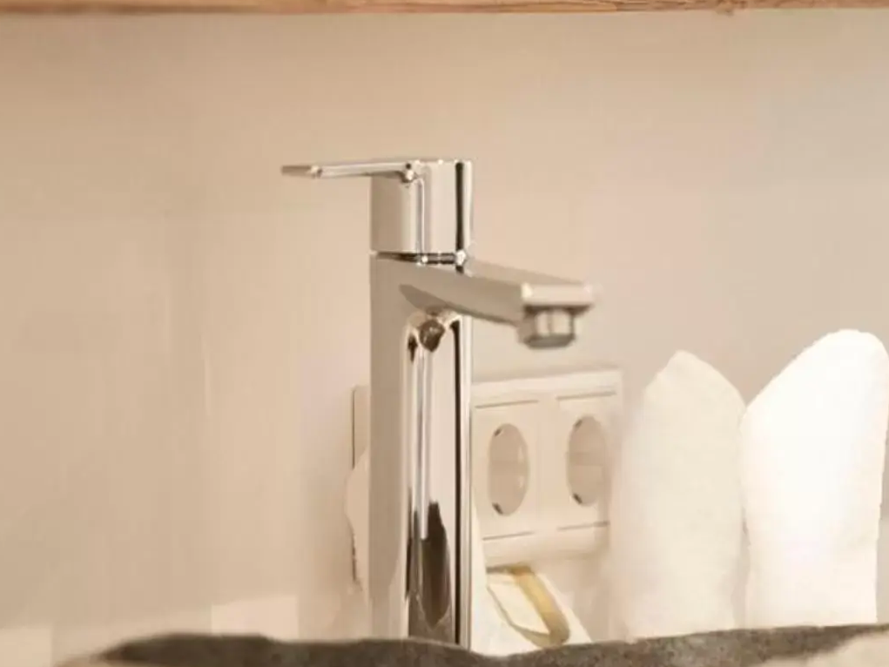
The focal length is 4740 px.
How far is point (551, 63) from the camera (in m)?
2.00
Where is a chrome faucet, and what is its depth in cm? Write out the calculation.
Location: (433, 382)
Opposite edges: (427, 639), (438, 158)
Size in the image = sqrt((438 - 427)^2 + (639 - 158)^2) = 481 px
Real size: about 18.6 cm
Distance = focal length * real size / size in the image = 4740 * 18.6 / 481 = 183.3 cm
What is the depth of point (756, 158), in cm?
209.7
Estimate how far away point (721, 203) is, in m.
2.08
